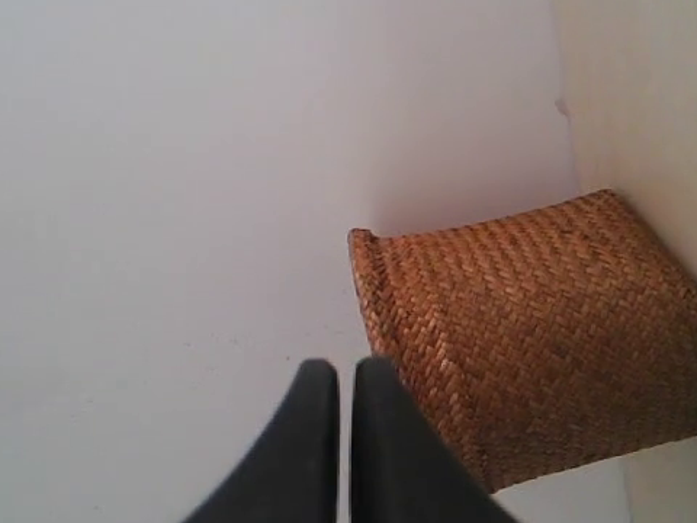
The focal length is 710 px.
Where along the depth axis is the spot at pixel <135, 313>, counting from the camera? About 72.3 cm.
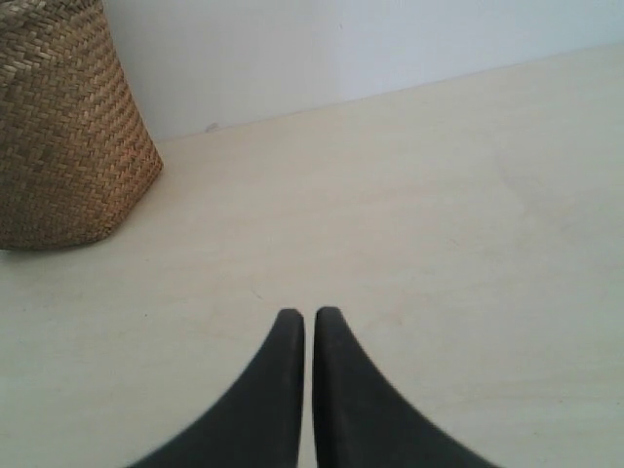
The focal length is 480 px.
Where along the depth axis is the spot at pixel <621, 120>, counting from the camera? About 47.4 cm.
